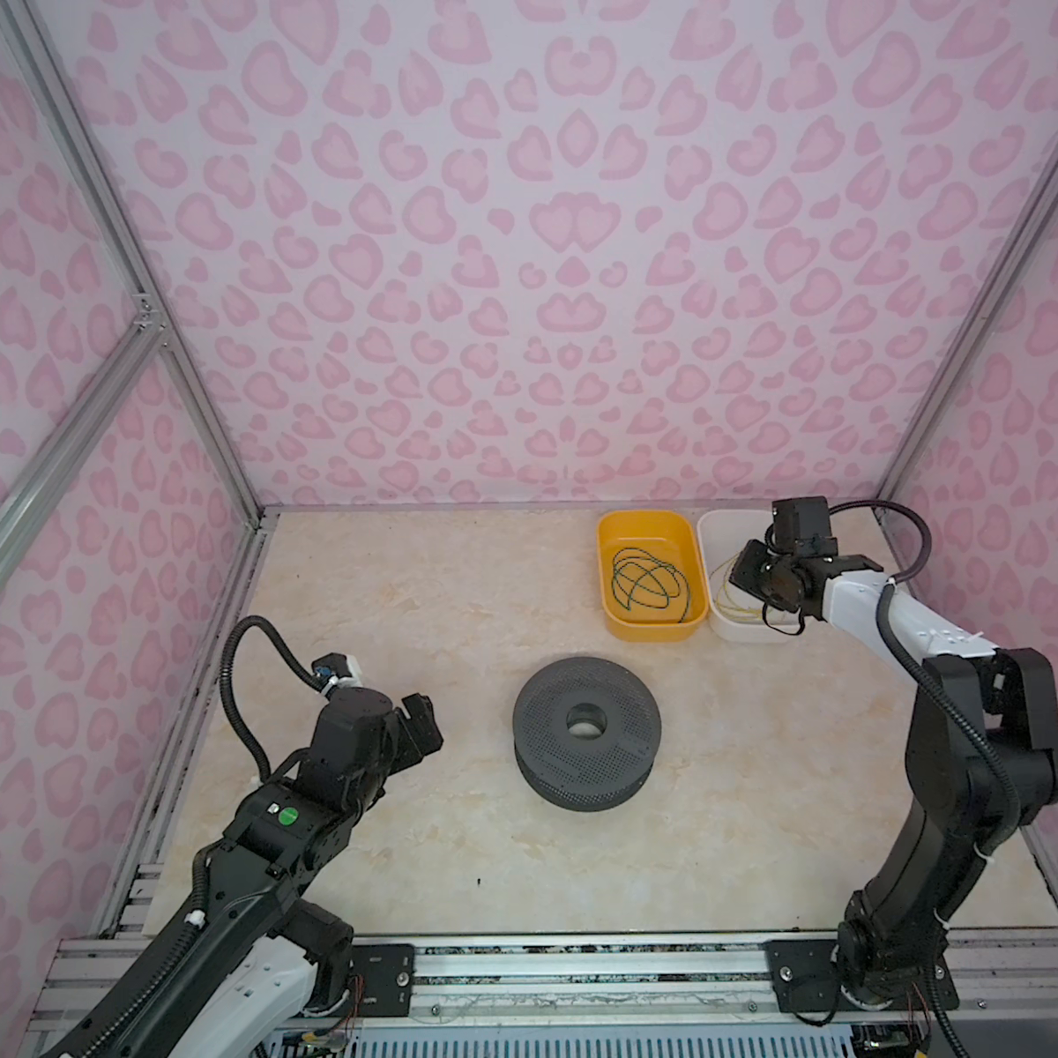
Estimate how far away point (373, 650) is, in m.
1.048
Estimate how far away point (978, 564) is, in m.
1.026
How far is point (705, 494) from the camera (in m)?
1.257
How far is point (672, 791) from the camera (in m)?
0.893
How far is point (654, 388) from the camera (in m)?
1.077
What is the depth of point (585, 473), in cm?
121.6
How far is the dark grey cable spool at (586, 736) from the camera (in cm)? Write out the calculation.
Actual span ≈ 20.1 cm
Edges: (510, 736), (661, 736)
Span in pixels = 661 - 510 = 151 px
Focal length ≈ 660 px
Distance = focal length × actual span / span in pixels = 660 × 20.1 / 151 = 87.9 cm
